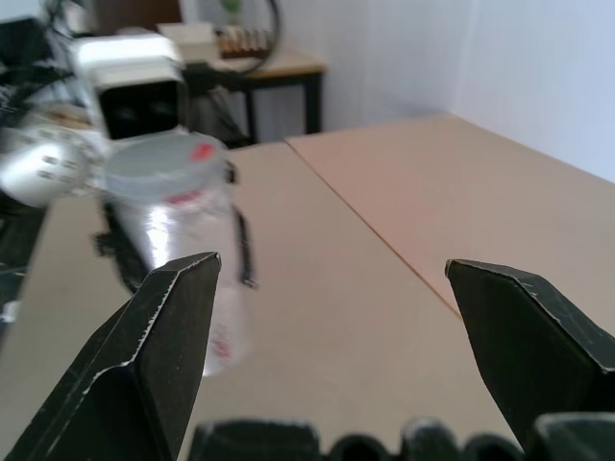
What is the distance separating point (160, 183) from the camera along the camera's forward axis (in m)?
0.14

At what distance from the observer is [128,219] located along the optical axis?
0.16m

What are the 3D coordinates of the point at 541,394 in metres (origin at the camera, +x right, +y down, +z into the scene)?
(0.043, 0.030, 0.068)

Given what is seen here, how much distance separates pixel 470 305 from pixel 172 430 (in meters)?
0.07

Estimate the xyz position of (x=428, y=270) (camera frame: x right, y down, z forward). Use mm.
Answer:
(134, 43, 408)

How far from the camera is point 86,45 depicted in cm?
17.3

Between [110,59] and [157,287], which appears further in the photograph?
[110,59]

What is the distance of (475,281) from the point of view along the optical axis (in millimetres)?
89

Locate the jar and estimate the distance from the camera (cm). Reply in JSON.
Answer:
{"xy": [192, 226], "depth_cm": 15.7}

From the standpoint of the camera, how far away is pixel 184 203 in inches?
5.95

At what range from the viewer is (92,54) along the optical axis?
6.81 inches

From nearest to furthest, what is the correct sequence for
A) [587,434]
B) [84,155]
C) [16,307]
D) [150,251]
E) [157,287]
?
[587,434]
[157,287]
[150,251]
[84,155]
[16,307]

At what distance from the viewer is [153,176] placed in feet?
0.48

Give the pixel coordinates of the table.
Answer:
[404, 210]

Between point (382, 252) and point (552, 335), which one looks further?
point (382, 252)

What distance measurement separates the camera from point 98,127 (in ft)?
0.64

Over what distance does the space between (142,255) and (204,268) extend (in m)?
0.09

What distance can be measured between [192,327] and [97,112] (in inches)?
5.94

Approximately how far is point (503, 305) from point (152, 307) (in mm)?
69
